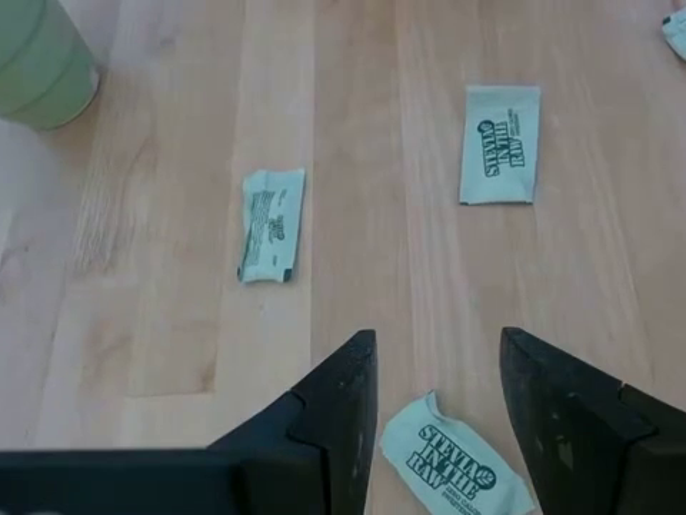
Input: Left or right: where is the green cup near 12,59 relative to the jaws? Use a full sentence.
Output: To reach the green cup near 12,59, the hand has to go left.
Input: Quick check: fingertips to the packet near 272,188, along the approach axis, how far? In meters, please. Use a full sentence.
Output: In the pointing direction, the distance still to close between the jaws and the packet near 272,188 is 0.138 meters.
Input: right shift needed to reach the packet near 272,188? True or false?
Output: False.
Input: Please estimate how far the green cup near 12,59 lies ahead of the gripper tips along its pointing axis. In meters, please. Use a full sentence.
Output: The gripper's remaining advance to be level with the green cup near 12,59 is 0.159 meters.
